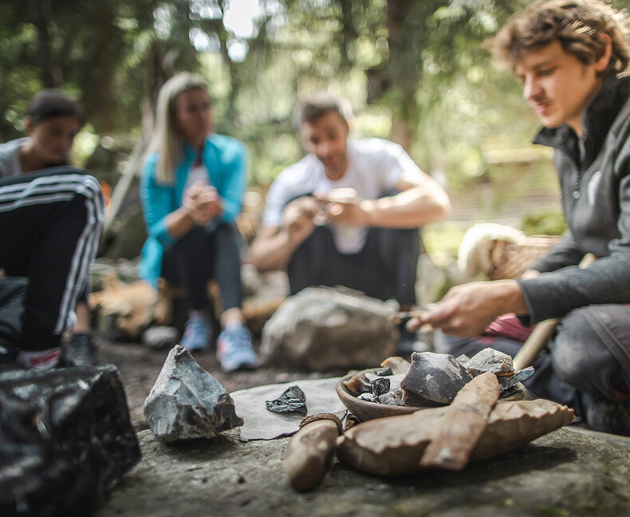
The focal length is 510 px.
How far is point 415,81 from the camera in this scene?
395 centimetres

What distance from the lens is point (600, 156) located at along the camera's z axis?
1.77 meters

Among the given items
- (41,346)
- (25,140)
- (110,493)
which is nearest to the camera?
(110,493)

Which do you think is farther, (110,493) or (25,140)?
(25,140)

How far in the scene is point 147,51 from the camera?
5020 mm

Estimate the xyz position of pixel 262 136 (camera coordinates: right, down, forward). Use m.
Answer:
(-0.57, -1.33, 5.55)

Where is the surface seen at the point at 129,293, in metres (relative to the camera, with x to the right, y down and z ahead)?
(-1.42, 0.27, 3.90)

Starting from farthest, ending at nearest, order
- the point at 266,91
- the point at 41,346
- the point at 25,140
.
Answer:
the point at 266,91 → the point at 25,140 → the point at 41,346

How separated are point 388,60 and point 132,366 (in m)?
2.98

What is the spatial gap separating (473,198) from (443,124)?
2.95 meters

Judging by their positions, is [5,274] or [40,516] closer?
[40,516]

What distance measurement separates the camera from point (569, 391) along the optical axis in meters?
1.83

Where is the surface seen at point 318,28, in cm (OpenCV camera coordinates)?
(3, -203, 449)

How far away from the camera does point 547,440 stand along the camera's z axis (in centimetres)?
117

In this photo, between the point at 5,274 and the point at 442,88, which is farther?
the point at 442,88

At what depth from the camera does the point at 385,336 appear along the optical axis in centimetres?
286

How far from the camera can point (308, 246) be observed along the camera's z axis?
3.19m

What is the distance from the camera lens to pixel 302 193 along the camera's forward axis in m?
3.23

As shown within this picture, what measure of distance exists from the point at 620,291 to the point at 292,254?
2.00 metres

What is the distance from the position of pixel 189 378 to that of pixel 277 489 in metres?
0.39

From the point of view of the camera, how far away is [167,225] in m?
3.21

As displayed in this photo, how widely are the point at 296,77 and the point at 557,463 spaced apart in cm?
446

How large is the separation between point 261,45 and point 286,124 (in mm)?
978
